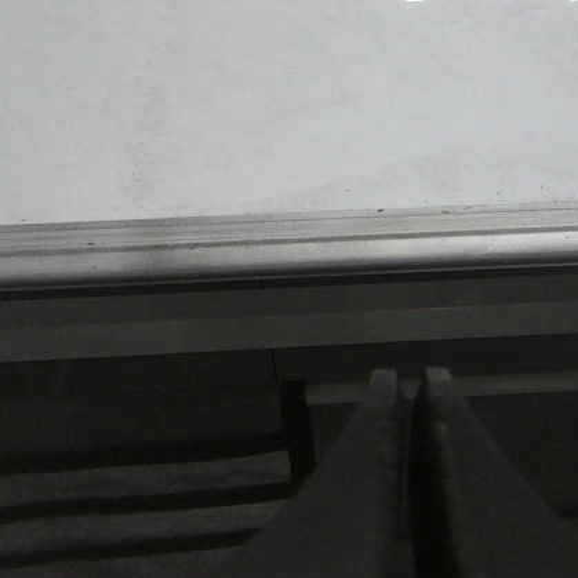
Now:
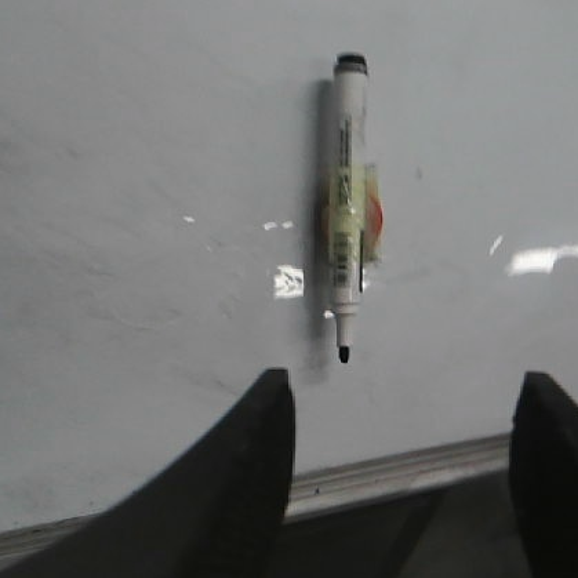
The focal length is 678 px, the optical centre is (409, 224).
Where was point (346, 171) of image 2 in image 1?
out of view
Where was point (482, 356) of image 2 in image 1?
out of view
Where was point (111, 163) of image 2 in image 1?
out of view
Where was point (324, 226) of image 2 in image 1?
out of view
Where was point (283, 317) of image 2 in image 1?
out of view
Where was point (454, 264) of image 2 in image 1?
out of view
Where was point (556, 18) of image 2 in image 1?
out of view
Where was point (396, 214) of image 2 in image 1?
out of view
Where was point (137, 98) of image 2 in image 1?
out of view
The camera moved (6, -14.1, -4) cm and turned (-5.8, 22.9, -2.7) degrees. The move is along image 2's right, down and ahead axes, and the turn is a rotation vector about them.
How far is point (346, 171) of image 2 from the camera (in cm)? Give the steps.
Same point in image 1: out of view, so can't triangulate
Estimated depth ≈ 29.7 cm
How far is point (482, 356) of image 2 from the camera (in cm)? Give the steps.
Same point in image 1: out of view, so can't triangulate
Estimated depth ≈ 33.9 cm
